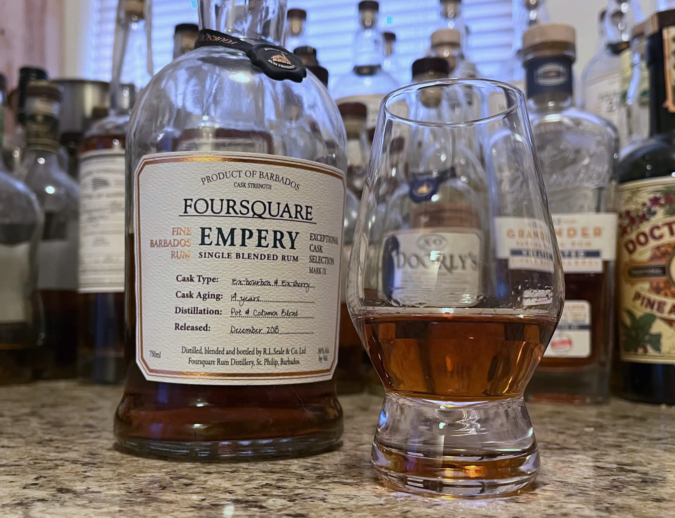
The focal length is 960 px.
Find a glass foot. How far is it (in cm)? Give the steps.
Pixel: (455, 446)
Edge pixels: (372, 442), (537, 452)
Size in the image = sqrt((537 - 372)**2 + (452 - 442)**2) = 165 px
Actual size ~ 5.8 cm
Depth = focal length * actual size / size in the image = 960 * 5.8 / 165 = 33.7 cm
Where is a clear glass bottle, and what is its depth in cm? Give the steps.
Pixel: (574, 218)
Edge pixels: (555, 23), (588, 402)
Size in the image = sqrt((588 - 555)**2 + (402 - 23)**2) = 380 px
Actual size ~ 22.0 cm
Depth = focal length * actual size / size in the image = 960 * 22.0 / 380 = 55.6 cm
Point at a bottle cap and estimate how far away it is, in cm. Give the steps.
Pixel: (549, 35)
Edge pixels: (522, 38), (575, 32)
Size in the image = sqrt((575 - 522)**2 + (38 - 32)**2) = 53 px
Actual size ~ 3.1 cm
Depth = focal length * actual size / size in the image = 960 * 3.1 / 53 = 56.2 cm
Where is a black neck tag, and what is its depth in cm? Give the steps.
Pixel: (259, 55)
Edge pixels: (200, 33), (306, 73)
Size in the image = sqrt((306 - 200)**2 + (73 - 33)**2) = 113 px
Actual size ~ 4.8 cm
Depth = focal length * actual size / size in the image = 960 * 4.8 / 113 = 40.8 cm
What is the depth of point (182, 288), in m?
0.37
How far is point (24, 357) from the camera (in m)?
0.62
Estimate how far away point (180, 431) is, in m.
0.37
